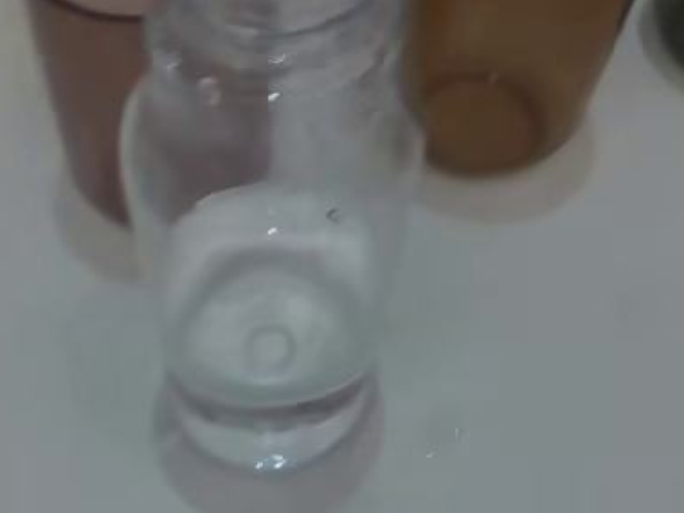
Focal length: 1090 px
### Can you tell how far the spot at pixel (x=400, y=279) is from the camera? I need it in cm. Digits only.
31.0

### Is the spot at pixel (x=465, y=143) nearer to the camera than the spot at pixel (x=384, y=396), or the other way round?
spot at pixel (x=384, y=396)

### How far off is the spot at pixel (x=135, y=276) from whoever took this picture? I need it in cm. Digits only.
30.6

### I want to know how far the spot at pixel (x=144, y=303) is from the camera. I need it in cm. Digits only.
30.1

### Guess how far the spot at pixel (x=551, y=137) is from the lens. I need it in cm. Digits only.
33.7

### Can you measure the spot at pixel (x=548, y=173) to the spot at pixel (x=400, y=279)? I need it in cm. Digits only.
6.1

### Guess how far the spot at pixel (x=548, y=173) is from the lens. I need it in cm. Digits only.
33.7

